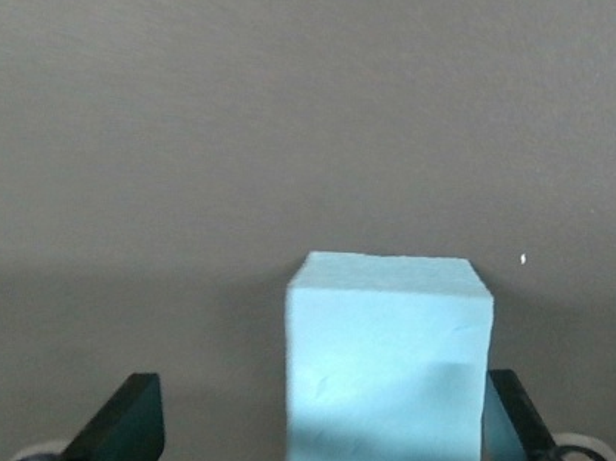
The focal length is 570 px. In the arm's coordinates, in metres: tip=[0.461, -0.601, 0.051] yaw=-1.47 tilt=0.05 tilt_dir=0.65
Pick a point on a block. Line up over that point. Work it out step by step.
Block: at (387, 373)
Where the gripper would land: (327, 402)
Gap right in the picture ≈ 0.018 m
Gap up in the picture ≈ 0.009 m
Picture right, in the arm's axes = (cos(yaw), sin(yaw)) = (cos(-1.47), sin(-1.47)) = (0.101, -0.995)
Picture up, in the arm's axes = (-sin(yaw), cos(yaw)) = (0.995, 0.101)
Move = gap right * picture right + gap up * picture up = 0.018 * (0.101, -0.995) + 0.009 * (0.995, 0.101) = (0.011, -0.017) m
New position = tip + move = (0.461, -0.601) + (0.011, -0.017) = (0.472, -0.618) m
Length of the move = sqrt(0.011^2 + (-0.017)^2) = 0.02025 m
Lined up to begin with (within 0.02 m)? 0.02025 >= 0.02, so no
